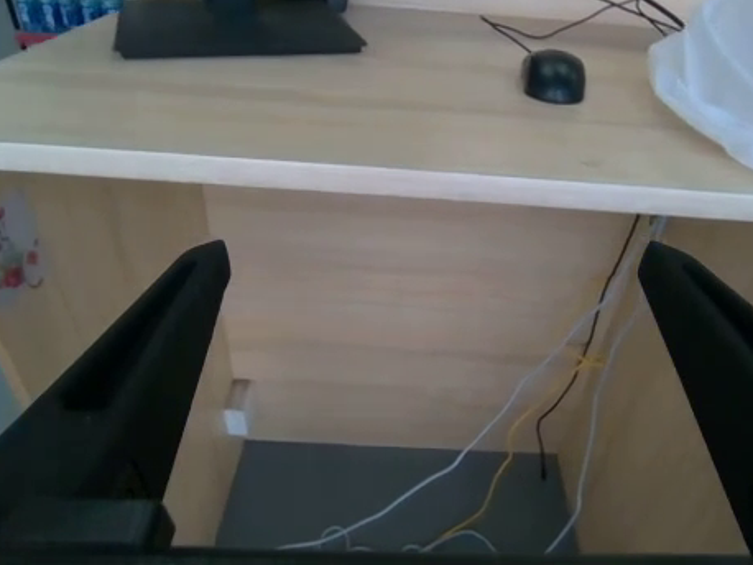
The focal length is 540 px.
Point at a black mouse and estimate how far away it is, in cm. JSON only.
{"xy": [554, 71], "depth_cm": 43.8}
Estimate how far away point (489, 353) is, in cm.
103.0
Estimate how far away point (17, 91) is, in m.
0.396
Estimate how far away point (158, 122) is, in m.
0.367
